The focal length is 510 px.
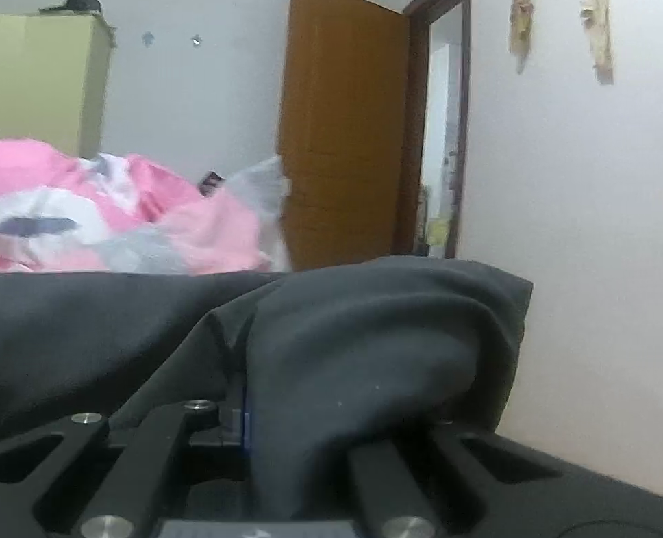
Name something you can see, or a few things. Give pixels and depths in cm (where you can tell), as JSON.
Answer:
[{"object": "rumpled pink quilt", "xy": [57, 223], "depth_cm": 79.6}, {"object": "garment", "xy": [29, 339]}, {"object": "open brown door", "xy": [344, 127], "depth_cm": 245.7}, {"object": "green wardrobe", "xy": [2, 79], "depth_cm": 190.7}]

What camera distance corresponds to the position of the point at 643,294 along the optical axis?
98.2 cm

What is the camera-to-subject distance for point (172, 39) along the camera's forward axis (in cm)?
244.6

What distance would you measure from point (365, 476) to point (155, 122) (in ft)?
8.877

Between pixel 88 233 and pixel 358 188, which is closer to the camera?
pixel 88 233

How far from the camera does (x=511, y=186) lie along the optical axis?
1604 mm

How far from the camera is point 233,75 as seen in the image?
2528mm

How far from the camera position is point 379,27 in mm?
2482

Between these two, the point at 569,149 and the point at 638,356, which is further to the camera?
the point at 569,149

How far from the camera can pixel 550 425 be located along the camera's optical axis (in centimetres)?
126.8

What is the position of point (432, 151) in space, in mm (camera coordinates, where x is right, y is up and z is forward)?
(555, 627, 2690)

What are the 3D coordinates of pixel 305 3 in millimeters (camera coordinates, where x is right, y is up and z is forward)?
(-91, 1283, 2253)

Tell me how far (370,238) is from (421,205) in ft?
1.066

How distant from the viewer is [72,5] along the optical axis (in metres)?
1.932

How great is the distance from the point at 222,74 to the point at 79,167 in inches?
70.80

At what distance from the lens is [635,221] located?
1.024 metres

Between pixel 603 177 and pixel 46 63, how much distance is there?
2263 millimetres

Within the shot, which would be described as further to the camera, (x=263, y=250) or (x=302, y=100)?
(x=302, y=100)
